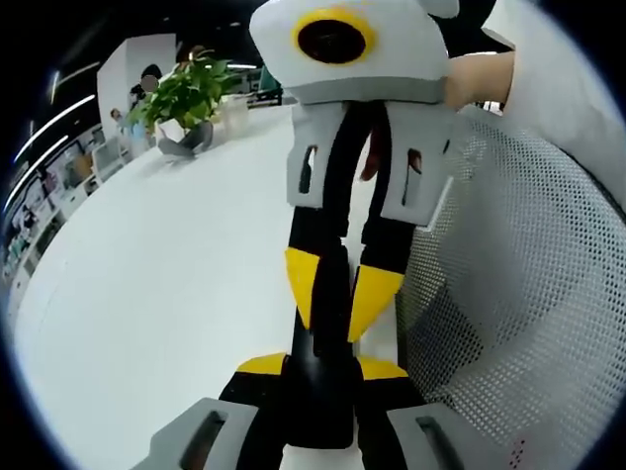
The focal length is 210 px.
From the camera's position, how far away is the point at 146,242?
8.70 inches

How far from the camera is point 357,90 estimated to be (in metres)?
0.075

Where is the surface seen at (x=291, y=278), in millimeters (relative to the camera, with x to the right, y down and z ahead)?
(-12, 23, 110)

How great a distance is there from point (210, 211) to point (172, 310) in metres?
0.151

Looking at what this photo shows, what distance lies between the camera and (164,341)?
0.125 meters

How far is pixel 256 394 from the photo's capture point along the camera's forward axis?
6.0cm

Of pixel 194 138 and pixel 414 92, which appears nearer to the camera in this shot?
pixel 414 92

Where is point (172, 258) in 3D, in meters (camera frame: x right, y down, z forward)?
(-0.160, 0.023, 0.197)

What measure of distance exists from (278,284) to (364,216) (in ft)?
0.421

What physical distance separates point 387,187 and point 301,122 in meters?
0.057

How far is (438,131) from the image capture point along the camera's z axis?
0.234 ft

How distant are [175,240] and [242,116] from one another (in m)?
0.477

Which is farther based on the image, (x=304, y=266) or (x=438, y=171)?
(x=304, y=266)

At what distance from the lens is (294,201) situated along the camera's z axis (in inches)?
4.20

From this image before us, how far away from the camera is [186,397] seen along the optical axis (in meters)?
0.094

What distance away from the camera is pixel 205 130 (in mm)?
486

